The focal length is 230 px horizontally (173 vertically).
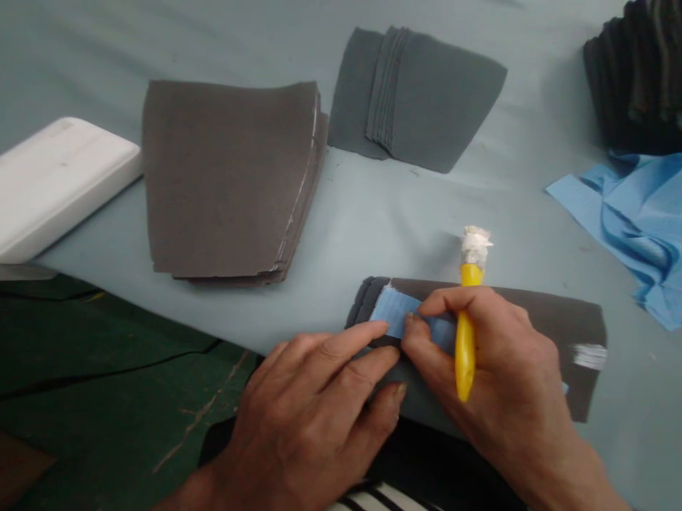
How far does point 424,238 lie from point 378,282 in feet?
0.248

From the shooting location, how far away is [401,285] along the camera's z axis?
19.2 cm

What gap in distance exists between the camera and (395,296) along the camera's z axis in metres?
0.183

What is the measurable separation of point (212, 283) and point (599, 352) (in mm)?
333

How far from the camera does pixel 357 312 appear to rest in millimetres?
189

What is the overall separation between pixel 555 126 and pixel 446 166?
17.8cm

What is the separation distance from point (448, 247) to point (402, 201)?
0.074 meters

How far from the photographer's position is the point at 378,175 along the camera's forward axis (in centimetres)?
22.5

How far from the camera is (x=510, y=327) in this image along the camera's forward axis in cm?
11.7

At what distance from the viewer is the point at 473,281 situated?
159 mm

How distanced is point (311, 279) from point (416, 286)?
92 mm

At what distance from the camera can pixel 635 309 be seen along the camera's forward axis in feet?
0.700

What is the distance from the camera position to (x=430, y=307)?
14.5cm

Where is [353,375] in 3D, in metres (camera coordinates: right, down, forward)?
(0.008, 0.093, 0.129)

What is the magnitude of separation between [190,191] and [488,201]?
0.271 meters

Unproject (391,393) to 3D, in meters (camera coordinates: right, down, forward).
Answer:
(0.033, 0.120, 0.143)

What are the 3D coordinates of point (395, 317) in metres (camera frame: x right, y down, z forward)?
(0.045, 0.068, 0.181)

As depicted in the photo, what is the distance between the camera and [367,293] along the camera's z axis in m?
0.191
